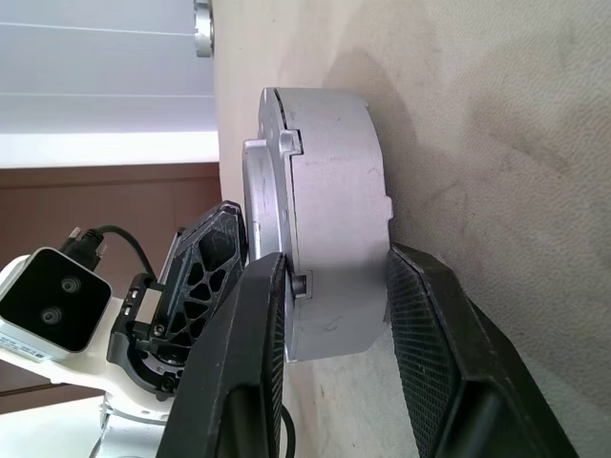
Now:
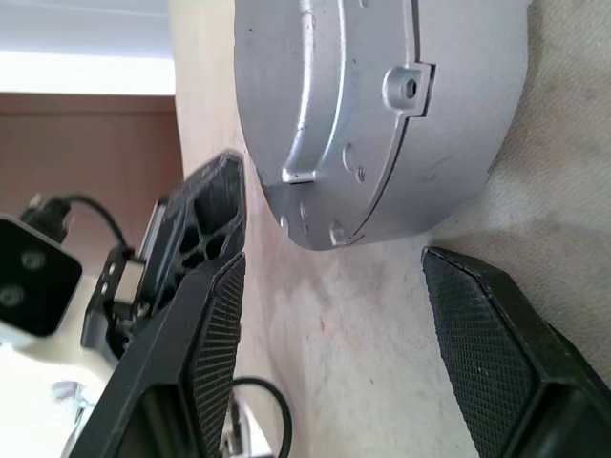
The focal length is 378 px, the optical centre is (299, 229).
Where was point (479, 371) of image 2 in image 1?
on the gripper
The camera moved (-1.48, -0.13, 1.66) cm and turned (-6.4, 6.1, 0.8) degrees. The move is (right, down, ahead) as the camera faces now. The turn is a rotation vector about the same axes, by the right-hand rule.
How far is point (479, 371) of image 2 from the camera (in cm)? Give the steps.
In image 1: it moves with the camera, so can't triangulate
Estimated depth ~ 7.2 cm
